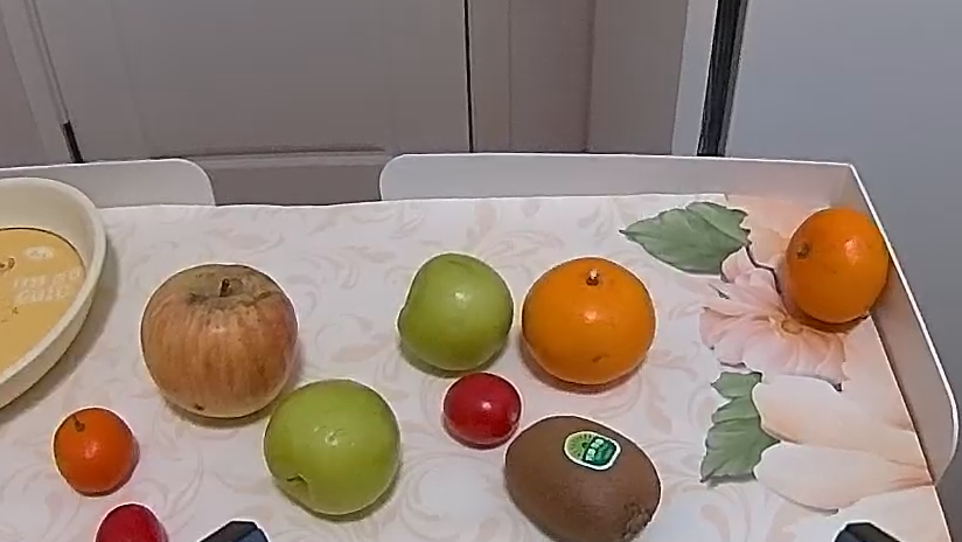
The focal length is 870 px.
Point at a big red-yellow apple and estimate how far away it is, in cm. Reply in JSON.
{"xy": [217, 340], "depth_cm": 34.6}
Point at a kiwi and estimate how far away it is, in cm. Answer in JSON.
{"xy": [583, 480], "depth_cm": 32.7}
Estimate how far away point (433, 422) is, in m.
0.39
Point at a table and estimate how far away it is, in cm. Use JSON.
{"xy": [932, 402], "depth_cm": 37.0}
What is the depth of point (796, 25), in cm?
49.7
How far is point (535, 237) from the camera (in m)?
0.48
